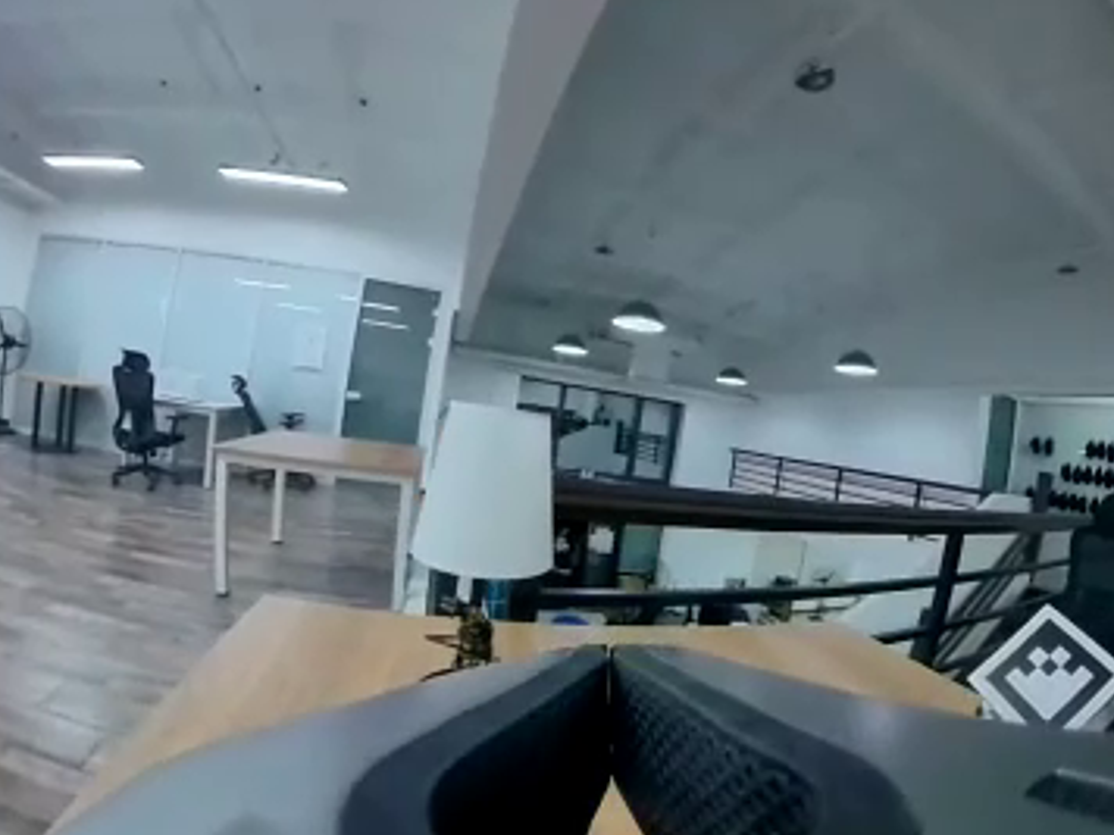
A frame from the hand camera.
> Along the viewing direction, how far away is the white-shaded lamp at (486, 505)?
The camera is 45.5 centimetres from the white-shaded lamp at (486, 505).
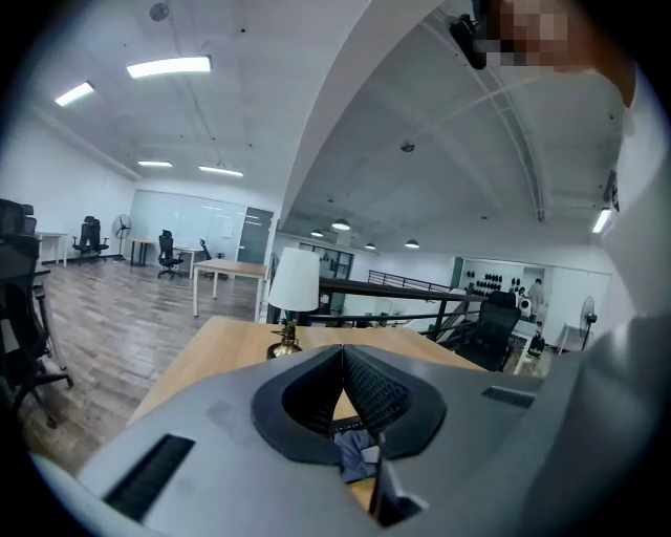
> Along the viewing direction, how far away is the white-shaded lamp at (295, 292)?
The camera is 42.1 centimetres from the white-shaded lamp at (295, 292).
